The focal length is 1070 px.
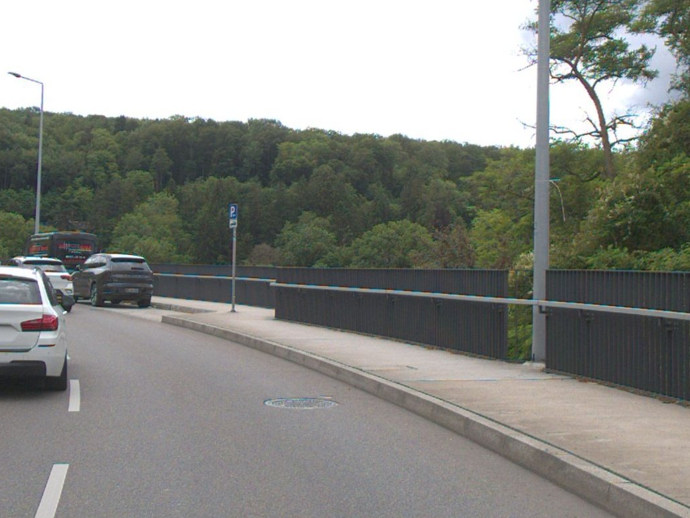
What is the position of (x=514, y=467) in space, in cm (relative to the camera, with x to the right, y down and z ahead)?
(131, 155, 843)

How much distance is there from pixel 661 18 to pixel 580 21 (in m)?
2.53

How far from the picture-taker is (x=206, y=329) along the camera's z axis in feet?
79.5

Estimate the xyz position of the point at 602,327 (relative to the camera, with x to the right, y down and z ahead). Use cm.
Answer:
(313, 80, 1327)

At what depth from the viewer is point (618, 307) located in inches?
492

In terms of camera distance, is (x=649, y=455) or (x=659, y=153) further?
(x=659, y=153)

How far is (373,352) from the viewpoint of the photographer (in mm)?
17024

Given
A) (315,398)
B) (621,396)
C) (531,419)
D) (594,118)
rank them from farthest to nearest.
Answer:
1. (594,118)
2. (315,398)
3. (621,396)
4. (531,419)

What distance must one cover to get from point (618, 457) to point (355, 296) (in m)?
15.2

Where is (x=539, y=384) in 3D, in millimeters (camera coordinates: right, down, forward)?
(2250, 1389, 12563)

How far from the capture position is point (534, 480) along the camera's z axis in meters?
7.93

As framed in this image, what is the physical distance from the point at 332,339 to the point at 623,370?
26.2 ft

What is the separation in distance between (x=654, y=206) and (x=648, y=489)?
51.2 ft

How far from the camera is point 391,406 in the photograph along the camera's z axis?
39.3ft

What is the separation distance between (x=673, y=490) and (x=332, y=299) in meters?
17.7

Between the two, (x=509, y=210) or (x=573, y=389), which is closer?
(x=573, y=389)

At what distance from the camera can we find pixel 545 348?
15242 mm

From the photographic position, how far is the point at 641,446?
8384 millimetres

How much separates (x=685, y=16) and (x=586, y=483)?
21.1 meters

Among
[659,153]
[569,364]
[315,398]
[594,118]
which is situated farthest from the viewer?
[594,118]

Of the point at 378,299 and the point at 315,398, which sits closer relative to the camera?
the point at 315,398

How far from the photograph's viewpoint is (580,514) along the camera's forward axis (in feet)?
22.5

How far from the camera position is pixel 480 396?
37.5 feet
